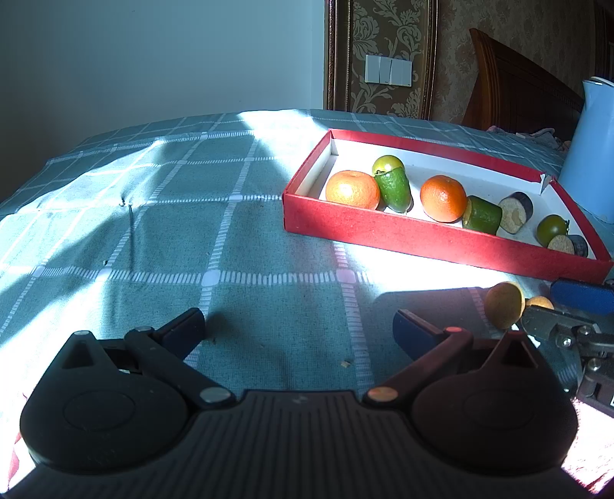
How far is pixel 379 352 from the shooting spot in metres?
0.141

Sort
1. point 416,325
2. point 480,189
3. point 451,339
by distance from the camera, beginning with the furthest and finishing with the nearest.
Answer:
point 480,189 > point 416,325 > point 451,339

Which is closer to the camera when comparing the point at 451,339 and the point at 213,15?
the point at 451,339

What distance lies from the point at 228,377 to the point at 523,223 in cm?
28.2

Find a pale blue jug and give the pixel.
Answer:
[591,154]

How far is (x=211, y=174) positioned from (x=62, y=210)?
0.199 meters

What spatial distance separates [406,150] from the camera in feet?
1.080

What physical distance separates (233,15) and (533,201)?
81.2 cm

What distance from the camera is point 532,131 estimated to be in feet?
3.216

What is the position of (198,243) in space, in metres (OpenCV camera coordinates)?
(-0.079, 0.001, 0.214)

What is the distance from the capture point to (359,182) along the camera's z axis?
0.722 ft

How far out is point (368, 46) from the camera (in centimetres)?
68.1

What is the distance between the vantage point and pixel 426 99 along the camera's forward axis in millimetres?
835

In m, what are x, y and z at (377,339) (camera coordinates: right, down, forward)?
(0.044, 0.053, 0.149)

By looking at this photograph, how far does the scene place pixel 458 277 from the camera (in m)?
0.184

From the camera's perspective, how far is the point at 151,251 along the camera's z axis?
20.5 cm

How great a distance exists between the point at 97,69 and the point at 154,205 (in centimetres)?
69.8

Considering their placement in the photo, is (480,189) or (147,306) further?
(480,189)
